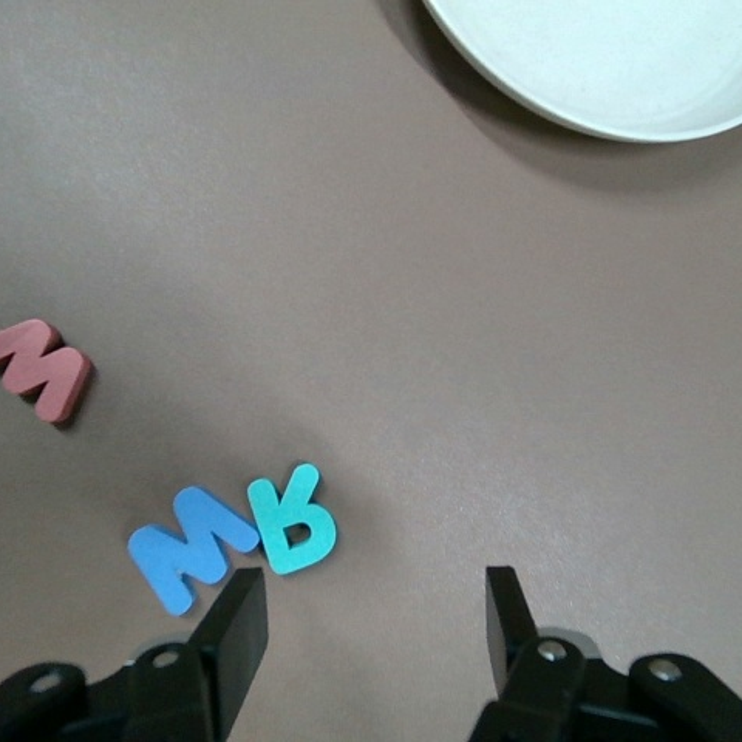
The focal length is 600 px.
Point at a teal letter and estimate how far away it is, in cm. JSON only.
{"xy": [294, 520], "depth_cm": 21.1}
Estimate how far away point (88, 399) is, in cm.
20.8
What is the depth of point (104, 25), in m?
0.220
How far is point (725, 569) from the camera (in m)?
0.250
